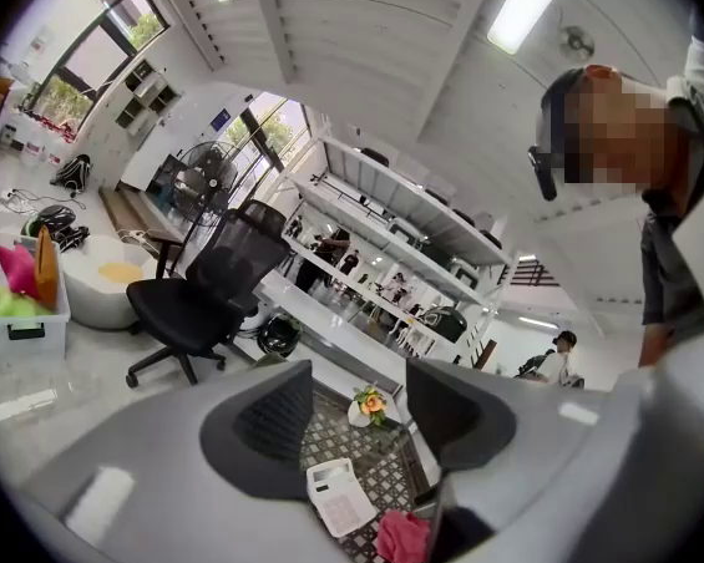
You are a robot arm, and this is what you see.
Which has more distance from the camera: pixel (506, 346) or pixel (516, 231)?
pixel (506, 346)
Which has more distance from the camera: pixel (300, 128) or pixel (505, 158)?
pixel (300, 128)
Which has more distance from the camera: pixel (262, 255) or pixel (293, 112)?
pixel (293, 112)
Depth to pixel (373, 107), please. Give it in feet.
5.6ft
